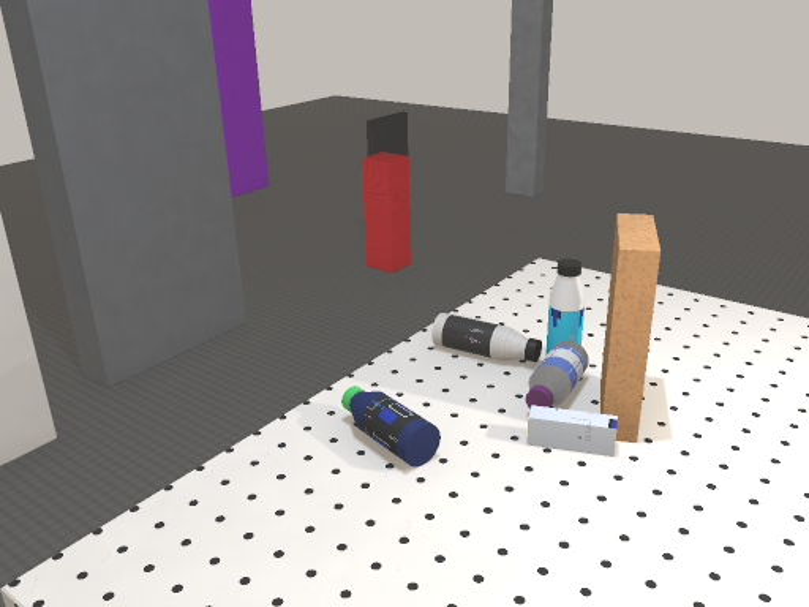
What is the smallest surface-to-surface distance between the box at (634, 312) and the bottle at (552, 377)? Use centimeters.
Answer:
~2.0 centimeters
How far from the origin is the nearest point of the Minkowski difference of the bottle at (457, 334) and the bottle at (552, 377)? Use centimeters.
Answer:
~1.9 centimeters
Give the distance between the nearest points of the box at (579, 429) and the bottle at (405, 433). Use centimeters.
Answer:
~9.7 centimeters
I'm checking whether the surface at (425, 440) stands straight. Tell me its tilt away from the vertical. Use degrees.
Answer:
~0°
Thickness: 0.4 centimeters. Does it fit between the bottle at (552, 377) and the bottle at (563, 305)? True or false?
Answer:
true
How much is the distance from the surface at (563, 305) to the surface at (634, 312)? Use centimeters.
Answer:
~18.0 centimeters
